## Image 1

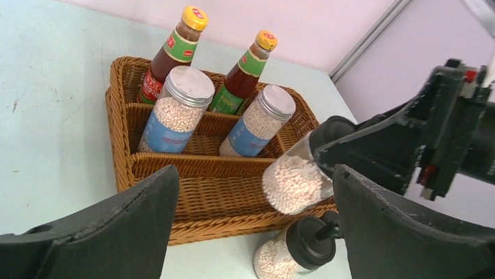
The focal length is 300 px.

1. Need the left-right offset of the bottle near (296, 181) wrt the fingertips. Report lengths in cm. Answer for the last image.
right 4.0 cm
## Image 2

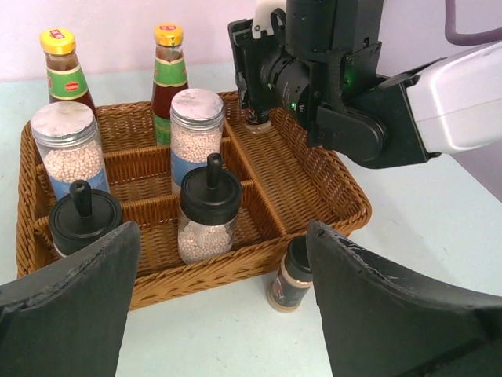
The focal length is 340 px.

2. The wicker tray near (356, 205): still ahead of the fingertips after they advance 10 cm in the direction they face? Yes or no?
yes
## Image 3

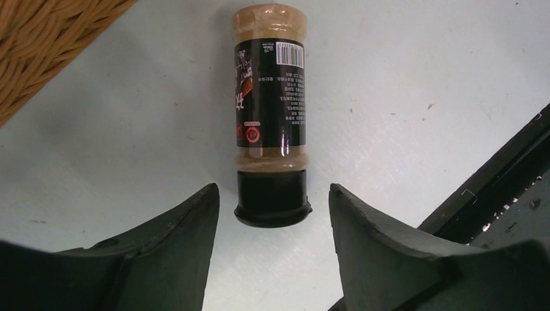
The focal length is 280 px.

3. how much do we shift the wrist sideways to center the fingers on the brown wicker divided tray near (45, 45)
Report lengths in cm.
left 10.6 cm
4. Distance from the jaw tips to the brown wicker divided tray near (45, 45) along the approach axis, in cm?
approximately 4.1 cm
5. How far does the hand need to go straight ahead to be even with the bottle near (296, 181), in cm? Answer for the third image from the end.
approximately 7.3 cm
